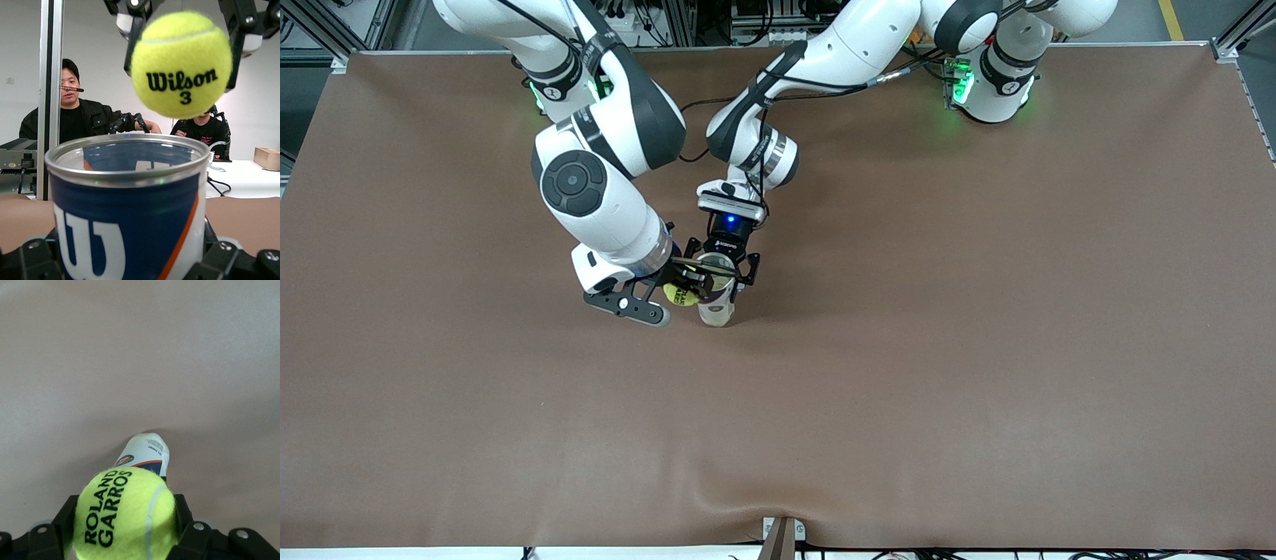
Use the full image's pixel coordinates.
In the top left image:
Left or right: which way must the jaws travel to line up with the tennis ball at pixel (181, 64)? Right
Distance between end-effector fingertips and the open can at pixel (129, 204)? 3.6 inches
